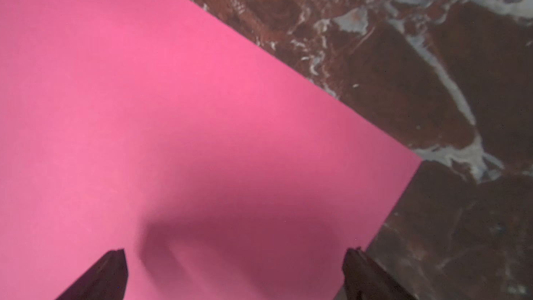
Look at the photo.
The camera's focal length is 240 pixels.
How far is the paper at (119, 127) from where the picture was taken?
A. 108 millimeters B. 860 millimeters C. 215 millimeters D. 430 millimeters
A. 108 millimeters

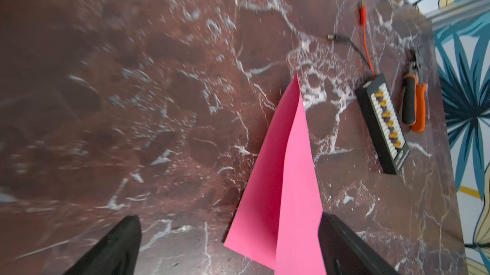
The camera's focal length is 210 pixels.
How far is the paper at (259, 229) from where the picture was taken?
A. 204 millimeters B. 122 millimeters C. 73 millimeters
A. 204 millimeters

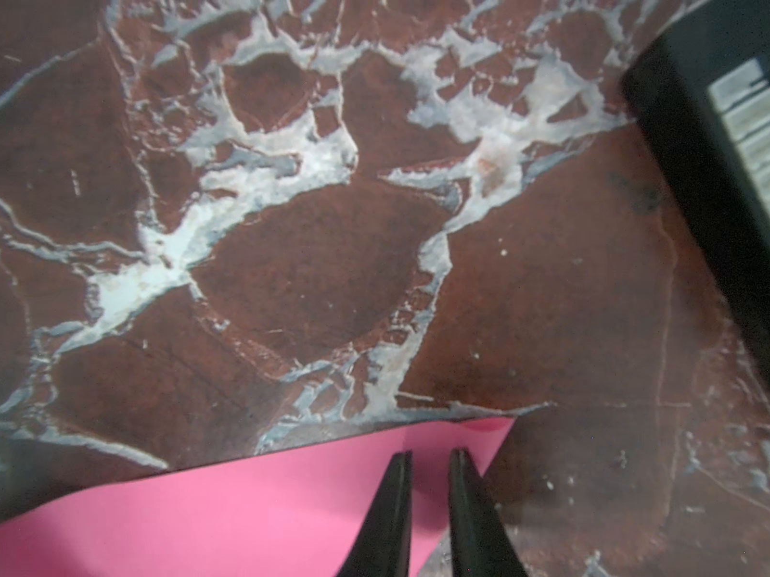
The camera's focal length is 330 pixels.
How far is the paper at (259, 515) from where the picture was taken?
A. 159 millimeters B. 102 millimeters
B. 102 millimeters

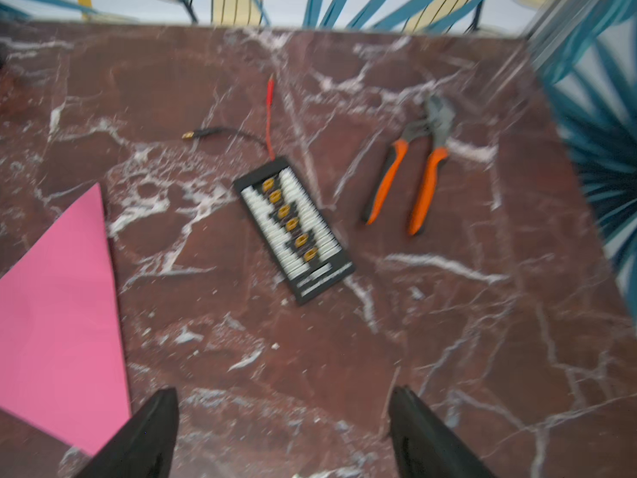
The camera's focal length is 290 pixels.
How far is the paper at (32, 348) from where the picture was taken?
A. 271 millimeters B. 136 millimeters
A. 271 millimeters

